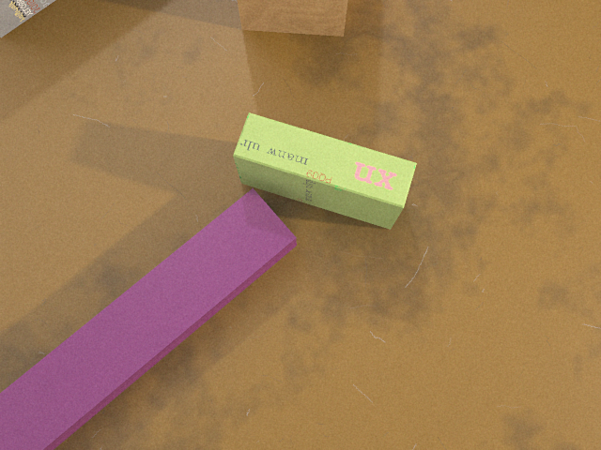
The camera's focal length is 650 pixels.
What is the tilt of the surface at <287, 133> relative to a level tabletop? Roughly 0 deg.
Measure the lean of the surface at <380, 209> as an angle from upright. Roughly 0 deg.
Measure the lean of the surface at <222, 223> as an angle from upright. Roughly 90 deg.
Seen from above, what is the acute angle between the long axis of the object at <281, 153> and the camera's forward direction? Roughly 72 deg.
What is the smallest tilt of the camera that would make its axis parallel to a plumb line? Roughly 13 deg.
